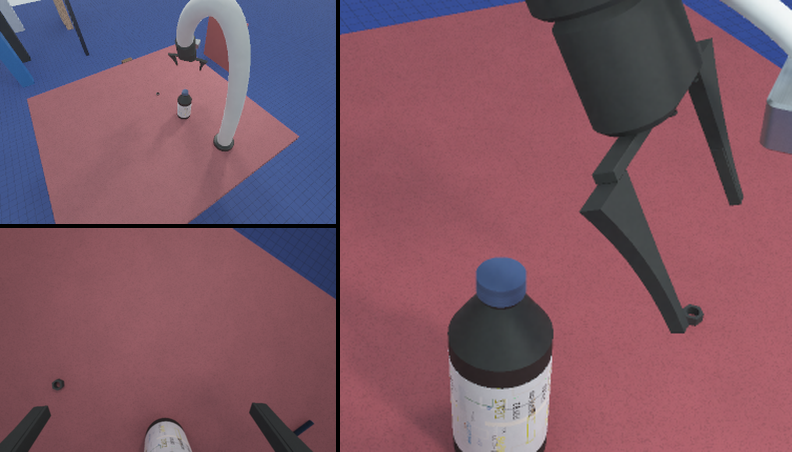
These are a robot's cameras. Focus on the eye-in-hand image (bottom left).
Input: How far sideways must you move the gripper to be aligned with the bolt? Use cm.
Output: 24.7 centimetres right
Input: Straight-line distance, gripper fingertips to the nut? Use cm.
Output: 25.6 centimetres
Input: Determine the vertical component, in the gripper camera image, of the bolt's offset from the gripper's pointing line. Use cm.
Output: 17.2 centimetres down
Input: How far does the arm still need to advance before the fingertips are even with the bolt? Use cm.
Output: 12.3 centimetres
